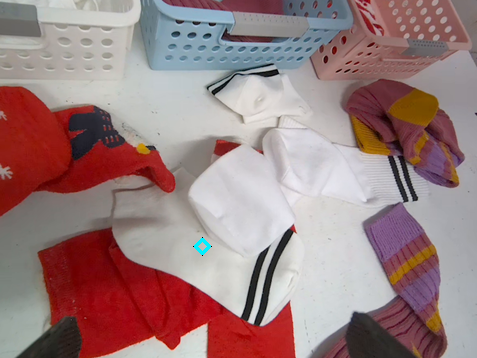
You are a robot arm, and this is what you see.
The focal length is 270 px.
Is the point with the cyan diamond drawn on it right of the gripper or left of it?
left
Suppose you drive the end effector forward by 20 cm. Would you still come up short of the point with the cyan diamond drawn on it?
no
